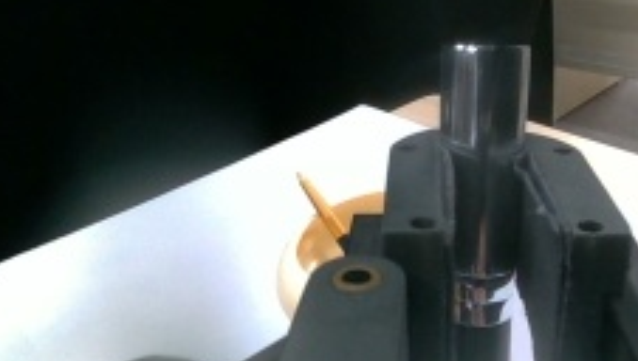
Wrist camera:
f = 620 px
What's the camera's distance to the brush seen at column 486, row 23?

Relative to the camera, the brush seen at column 486, row 23 sits at a depth of 0.078 meters.

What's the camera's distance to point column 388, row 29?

Relative to the camera, point column 388, row 29 sits at a depth of 1.211 meters.

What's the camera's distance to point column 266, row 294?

Relative to the camera, point column 266, row 294 sits at a depth of 0.442 meters.

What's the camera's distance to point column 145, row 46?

Relative to the camera, point column 145, row 46 sits at a depth of 1.077 meters.

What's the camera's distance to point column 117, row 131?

Relative to the camera, point column 117, row 131 sits at a depth of 1.097 meters.

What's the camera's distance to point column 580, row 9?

Relative to the camera, point column 580, row 9 sits at a depth of 1.628 meters.

